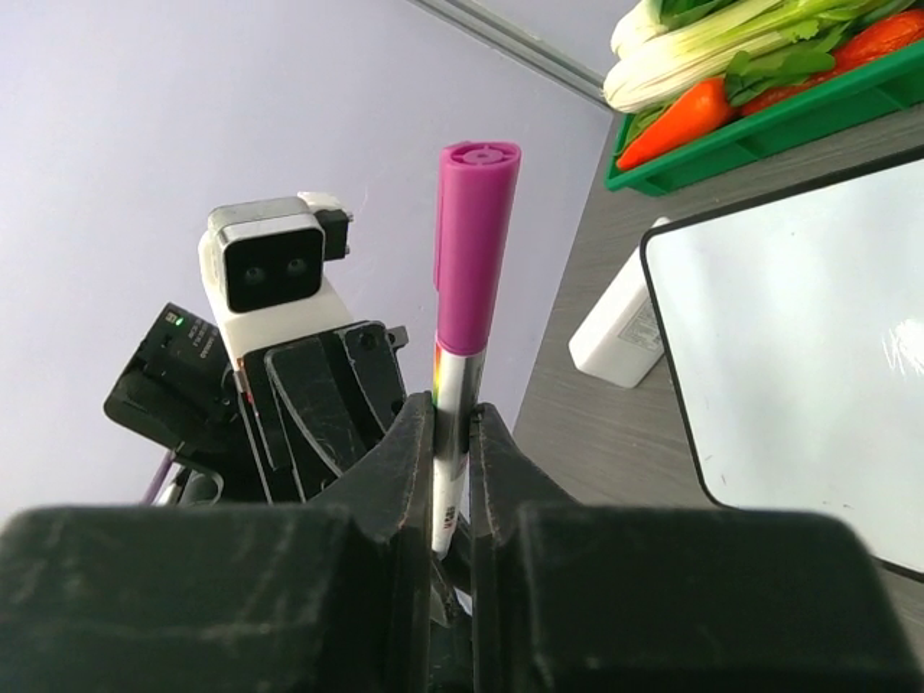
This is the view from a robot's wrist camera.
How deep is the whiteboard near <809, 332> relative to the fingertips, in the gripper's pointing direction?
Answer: approx. 11.5 cm
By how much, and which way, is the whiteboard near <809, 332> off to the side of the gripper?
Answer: right: 18.5 cm
